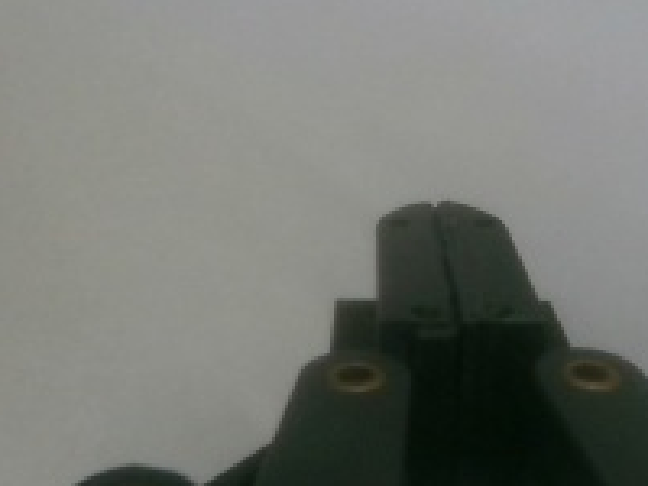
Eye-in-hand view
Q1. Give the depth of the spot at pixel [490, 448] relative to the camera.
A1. I'd say 81 millimeters.

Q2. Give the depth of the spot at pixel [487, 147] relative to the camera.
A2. I'd say 224 millimeters.

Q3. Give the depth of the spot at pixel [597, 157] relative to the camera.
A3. I'd say 221 millimeters.

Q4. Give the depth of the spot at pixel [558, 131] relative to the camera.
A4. I'd say 227 millimeters.

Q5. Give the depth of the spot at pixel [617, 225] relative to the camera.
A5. I'd say 207 millimeters.

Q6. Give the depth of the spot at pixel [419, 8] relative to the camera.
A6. I'd say 263 millimeters.

